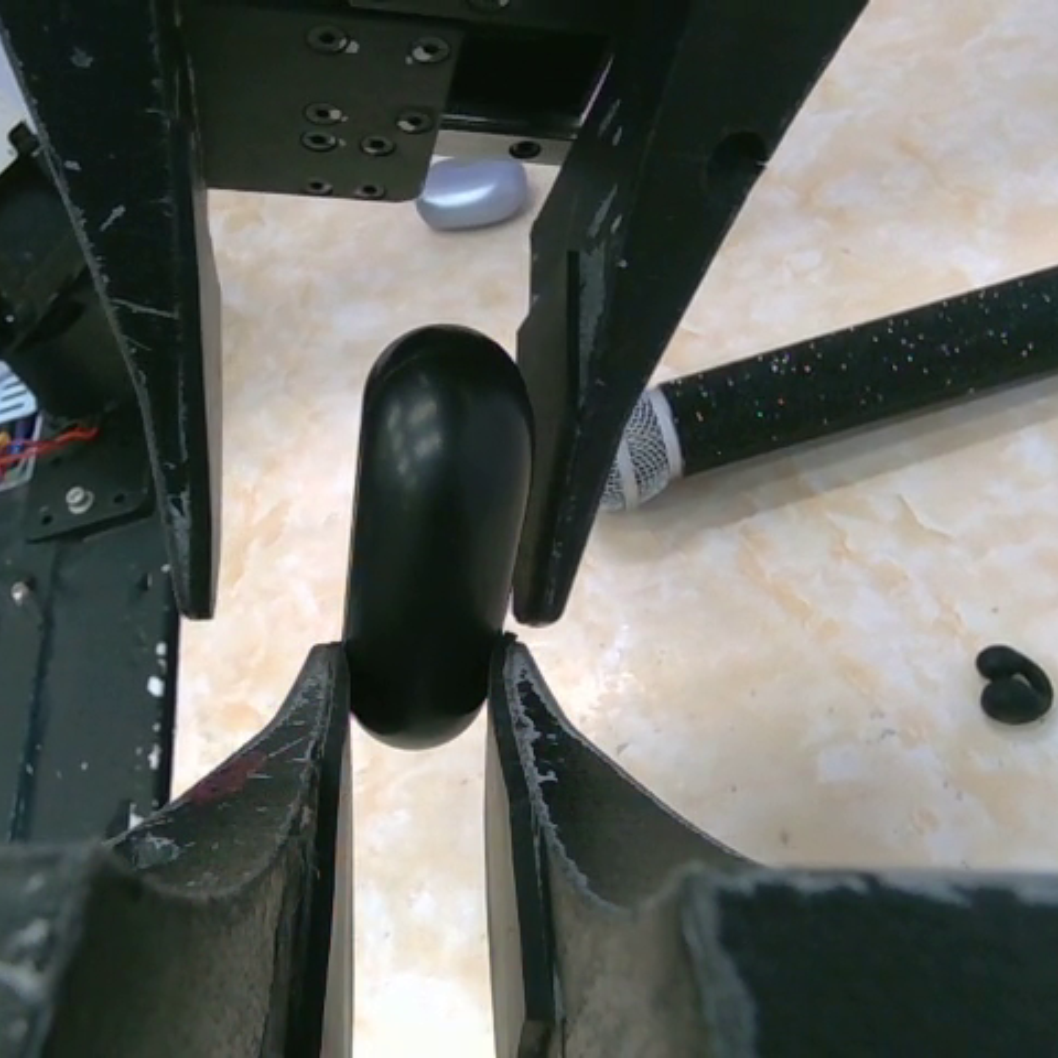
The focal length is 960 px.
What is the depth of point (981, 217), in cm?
43.9
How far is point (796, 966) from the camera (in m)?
0.031
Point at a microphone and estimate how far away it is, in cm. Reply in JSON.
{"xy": [1023, 329], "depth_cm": 35.8}
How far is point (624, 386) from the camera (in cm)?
14.0
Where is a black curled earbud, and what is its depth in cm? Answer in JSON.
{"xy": [1017, 695], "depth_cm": 30.3}
